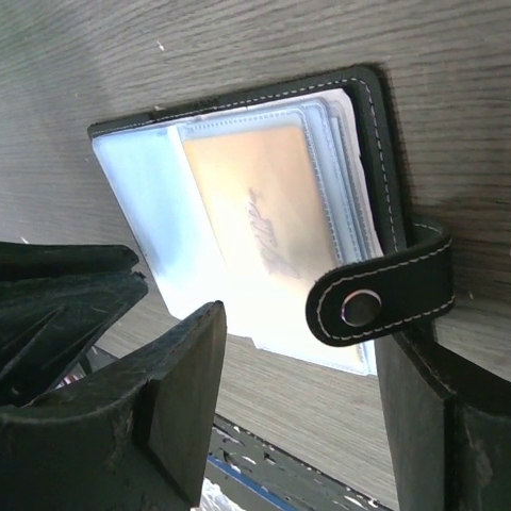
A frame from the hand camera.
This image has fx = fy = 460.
Should the end effector go left or right so it's aligned with the snap strap located at (380, 300)?
right
What's the distance from my viewpoint to the snap strap located at (380, 300)?
0.102 metres
